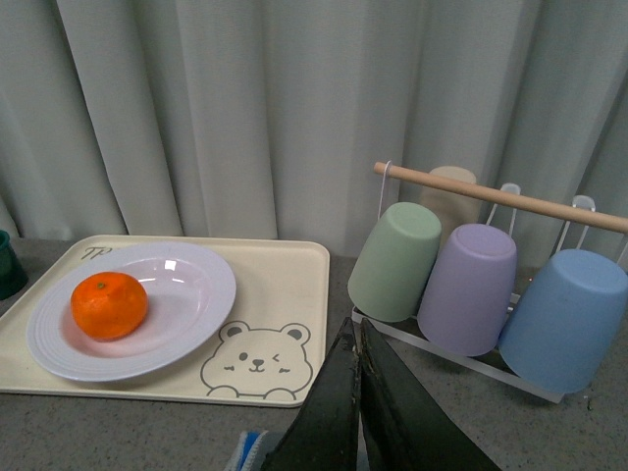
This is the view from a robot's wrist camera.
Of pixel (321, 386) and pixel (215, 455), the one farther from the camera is pixel (215, 455).
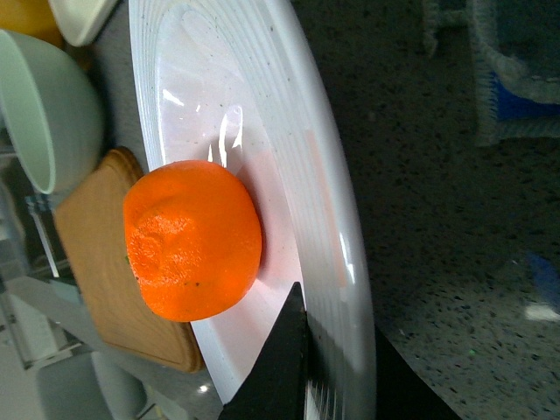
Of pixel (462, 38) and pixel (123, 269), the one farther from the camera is pixel (123, 269).
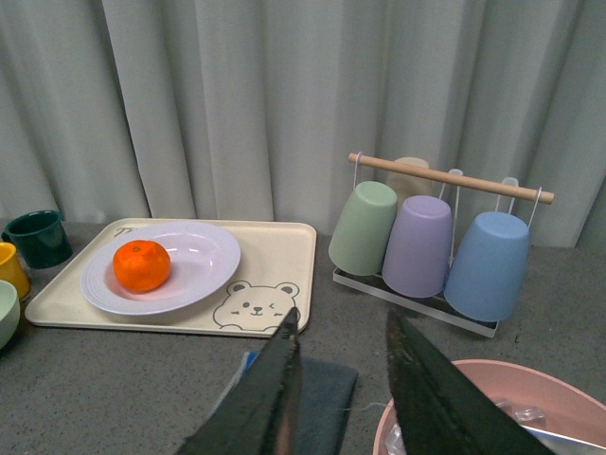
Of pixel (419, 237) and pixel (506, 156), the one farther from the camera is pixel (506, 156).
